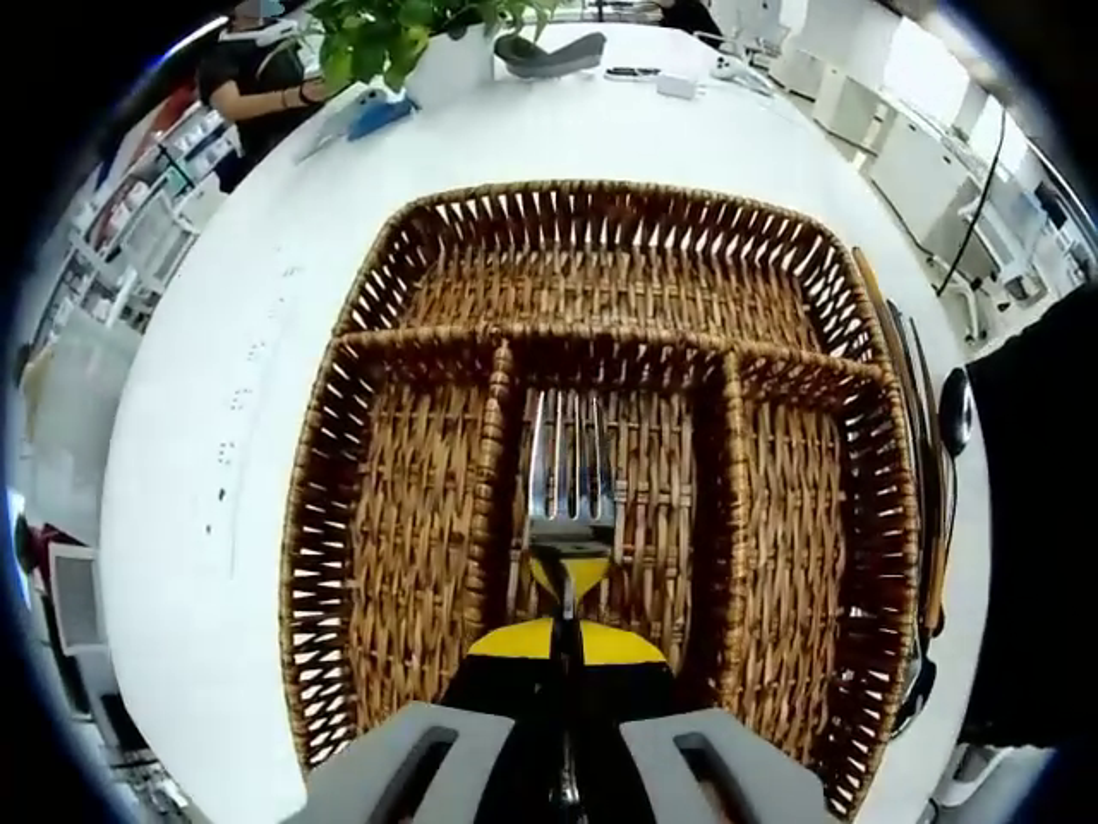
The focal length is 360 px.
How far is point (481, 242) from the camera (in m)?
0.191
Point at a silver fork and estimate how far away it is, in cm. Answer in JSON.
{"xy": [570, 522], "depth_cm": 11.1}
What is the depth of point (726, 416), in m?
0.118
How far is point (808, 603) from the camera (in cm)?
12.9
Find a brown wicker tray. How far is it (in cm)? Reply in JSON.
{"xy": [714, 316], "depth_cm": 17.2}
